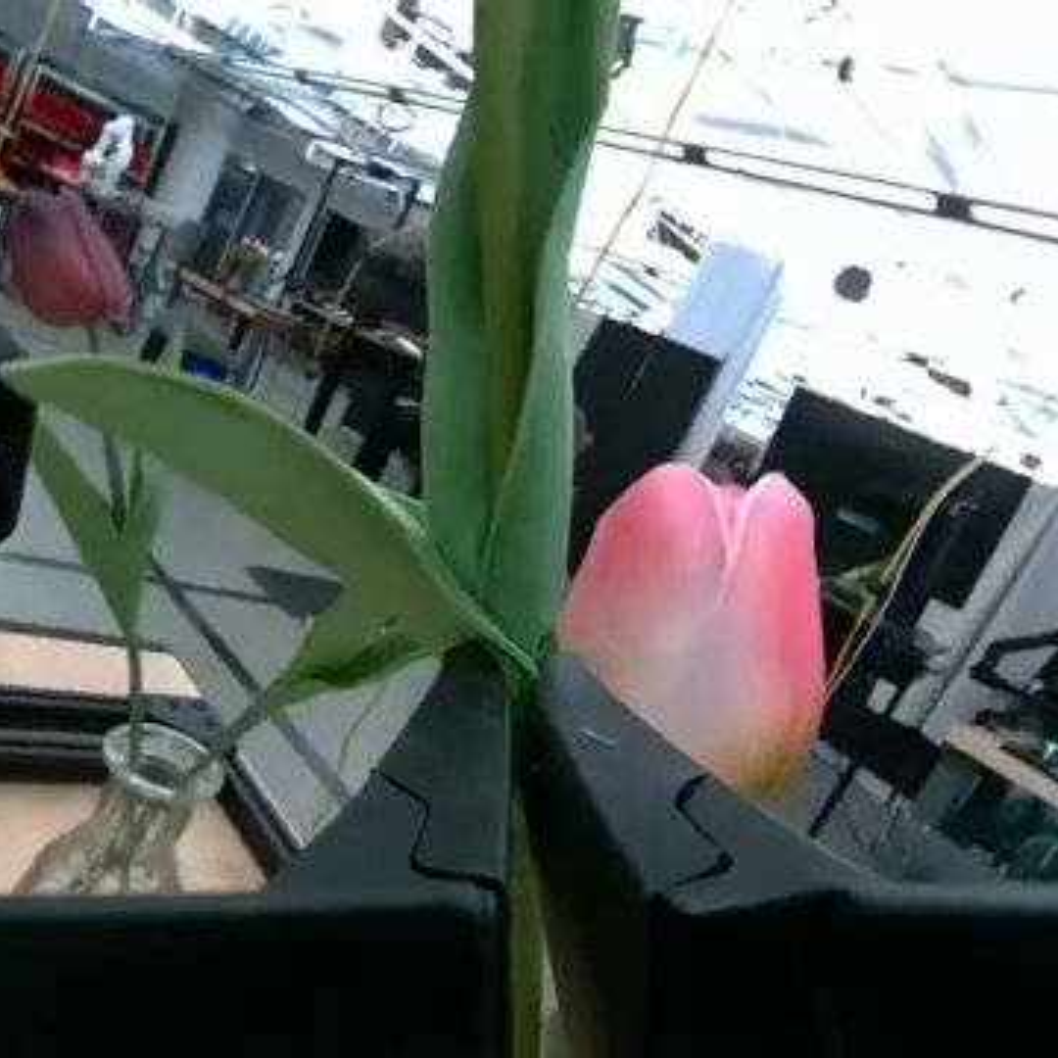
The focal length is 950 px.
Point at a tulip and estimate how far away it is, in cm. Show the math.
Position in the image: (60, 251)
Edges: (21, 198), (96, 324)
Span in the image = √((96 - 21)² + (324 - 198)²) = 147 px
Physical span ≈ 4.5 cm
Depth = focal length · physical span / span in the image = 950 · 4.5 / 147 = 29.1 cm
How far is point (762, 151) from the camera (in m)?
4.80
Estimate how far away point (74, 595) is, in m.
2.99
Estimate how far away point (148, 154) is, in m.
4.90
